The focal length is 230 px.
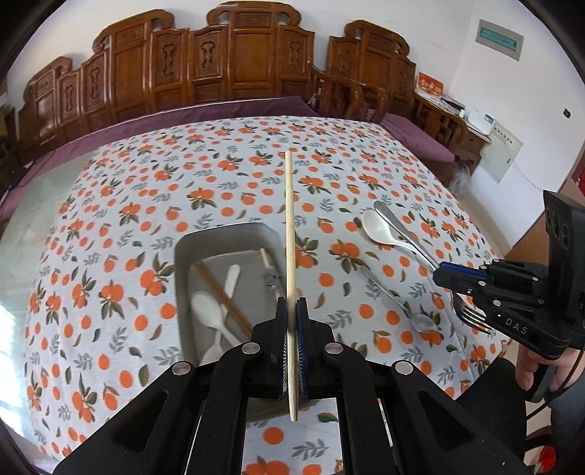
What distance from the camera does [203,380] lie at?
0.07 m

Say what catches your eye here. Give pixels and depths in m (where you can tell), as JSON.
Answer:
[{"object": "pale wooden chopstick", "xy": [290, 234]}, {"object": "metal spoon", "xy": [399, 300], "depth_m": 0.290}, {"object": "grey tray", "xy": [183, 255], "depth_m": 0.250}, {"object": "white plastic spoon", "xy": [208, 311], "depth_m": 0.235}]

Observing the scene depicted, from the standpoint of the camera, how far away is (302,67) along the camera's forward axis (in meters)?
1.00

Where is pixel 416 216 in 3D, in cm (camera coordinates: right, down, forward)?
(25.5, -6.5, 41.0)

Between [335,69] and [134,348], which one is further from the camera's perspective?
[335,69]

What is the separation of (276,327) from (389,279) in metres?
0.26

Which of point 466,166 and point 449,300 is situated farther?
point 466,166

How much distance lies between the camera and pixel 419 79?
113.1 cm

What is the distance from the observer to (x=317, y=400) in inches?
8.00

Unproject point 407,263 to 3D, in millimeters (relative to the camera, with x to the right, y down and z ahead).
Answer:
(187, 24, 333)

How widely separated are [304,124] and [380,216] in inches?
16.88

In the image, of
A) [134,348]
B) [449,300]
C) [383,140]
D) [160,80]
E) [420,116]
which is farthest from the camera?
[420,116]

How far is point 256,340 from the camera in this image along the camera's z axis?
0.09 m

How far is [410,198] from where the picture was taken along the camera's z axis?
0.45 metres

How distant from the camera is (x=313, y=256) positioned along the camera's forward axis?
317 mm

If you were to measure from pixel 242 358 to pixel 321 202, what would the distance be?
13.58 inches

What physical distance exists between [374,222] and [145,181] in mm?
446

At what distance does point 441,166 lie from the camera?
3.359ft
